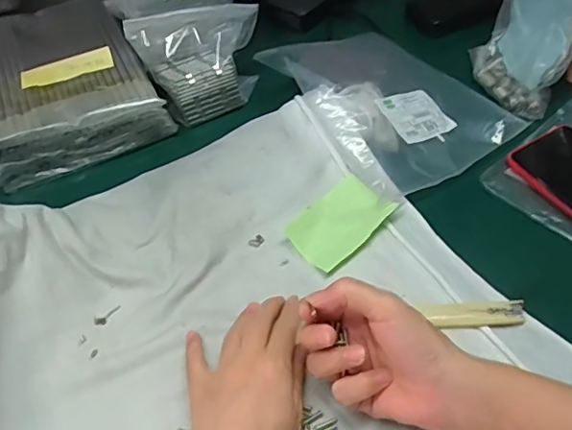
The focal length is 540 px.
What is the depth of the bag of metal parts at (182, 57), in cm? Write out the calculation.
Edge pixels: (122, 25), (255, 25)
Physical size ≈ 15.0 cm
Size in pixels = 255 - 122 = 133 px
Distance = focal length · physical size / size in pixels = 540 · 15.0 / 133 = 60.9 cm
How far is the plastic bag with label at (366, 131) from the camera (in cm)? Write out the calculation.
Edge pixels: (266, 49), (467, 168)
Physical size ≈ 25.0 cm
Size in pixels = √((467 - 266)² + (168 - 49)²) = 234 px
Distance = focal length · physical size / size in pixels = 540 · 25.0 / 234 = 57.7 cm
